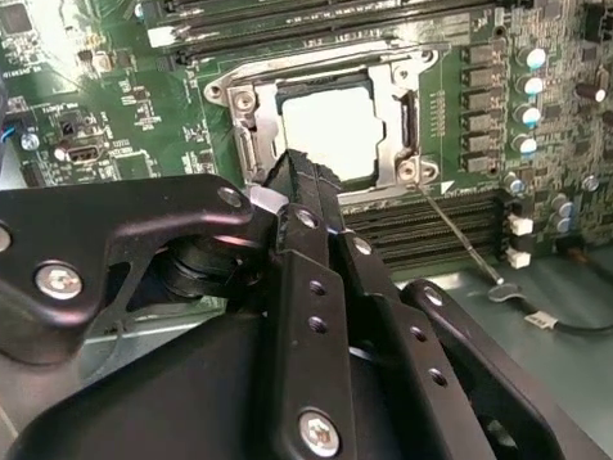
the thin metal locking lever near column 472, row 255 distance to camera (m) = 0.273
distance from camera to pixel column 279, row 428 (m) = 0.061
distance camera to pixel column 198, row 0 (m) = 0.197
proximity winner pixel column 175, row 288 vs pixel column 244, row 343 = pixel column 244, row 343
